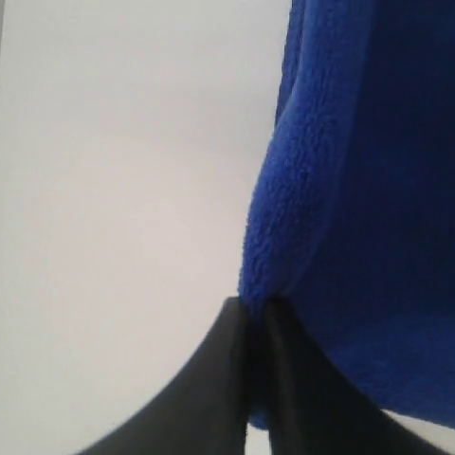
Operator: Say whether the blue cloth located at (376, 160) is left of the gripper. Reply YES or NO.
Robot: NO.
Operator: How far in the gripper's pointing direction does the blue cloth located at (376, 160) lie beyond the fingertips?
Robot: 4.0 centimeters in the pointing direction.
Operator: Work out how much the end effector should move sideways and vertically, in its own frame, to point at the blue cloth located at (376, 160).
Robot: Move 3.8 centimeters to the right and 3.4 centimeters up.
